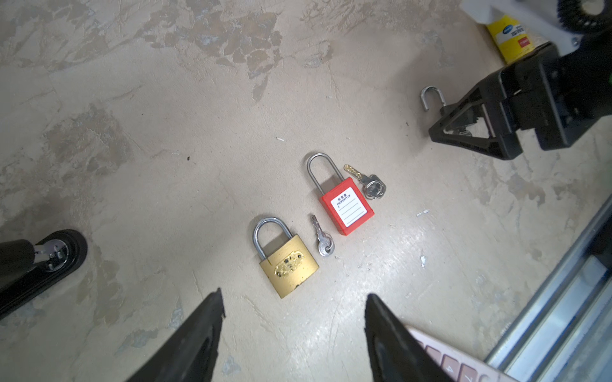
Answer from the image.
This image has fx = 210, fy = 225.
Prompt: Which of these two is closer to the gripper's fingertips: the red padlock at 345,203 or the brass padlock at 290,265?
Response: the brass padlock

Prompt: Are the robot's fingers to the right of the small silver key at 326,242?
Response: no

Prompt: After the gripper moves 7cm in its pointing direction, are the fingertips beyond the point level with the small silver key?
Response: no

